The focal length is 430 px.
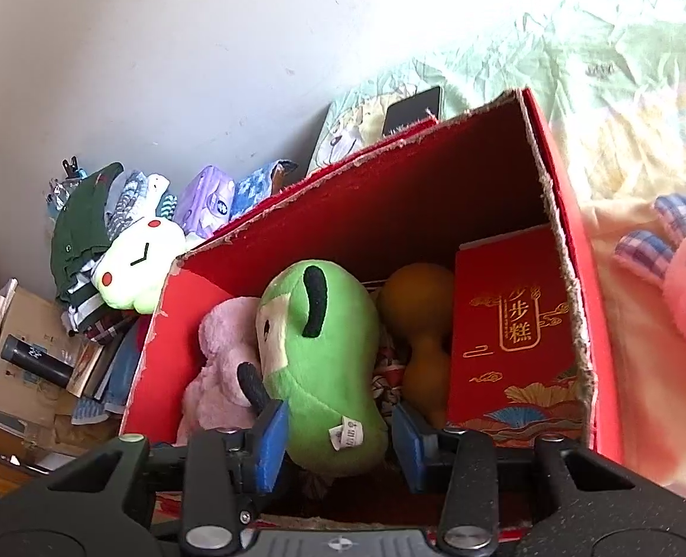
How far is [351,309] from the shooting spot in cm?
24.1

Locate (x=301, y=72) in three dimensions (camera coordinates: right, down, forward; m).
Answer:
(-0.061, -0.309, 0.609)

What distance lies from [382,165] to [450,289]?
8.3cm

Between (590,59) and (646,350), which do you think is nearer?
(646,350)

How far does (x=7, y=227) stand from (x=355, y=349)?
1453 millimetres

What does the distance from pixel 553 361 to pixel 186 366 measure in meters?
0.256

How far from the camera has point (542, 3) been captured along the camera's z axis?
0.427 meters

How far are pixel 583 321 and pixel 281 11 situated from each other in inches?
22.72

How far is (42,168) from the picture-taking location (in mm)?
873

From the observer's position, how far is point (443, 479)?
0.295ft

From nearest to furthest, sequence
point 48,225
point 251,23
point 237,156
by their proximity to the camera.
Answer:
point 251,23
point 237,156
point 48,225

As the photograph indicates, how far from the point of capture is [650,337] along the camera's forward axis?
0.196 m

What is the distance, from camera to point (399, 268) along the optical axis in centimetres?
30.2

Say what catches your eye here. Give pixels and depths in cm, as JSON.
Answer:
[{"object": "green bean-shaped plush toy", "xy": [324, 355], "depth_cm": 21.9}, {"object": "red cardboard box", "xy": [567, 272], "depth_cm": 12.4}]

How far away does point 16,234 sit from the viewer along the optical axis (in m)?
1.178

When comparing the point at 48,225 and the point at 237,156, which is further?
the point at 48,225

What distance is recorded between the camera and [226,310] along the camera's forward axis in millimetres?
290

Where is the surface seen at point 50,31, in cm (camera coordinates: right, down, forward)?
(-50.2, -43.6, 54.9)
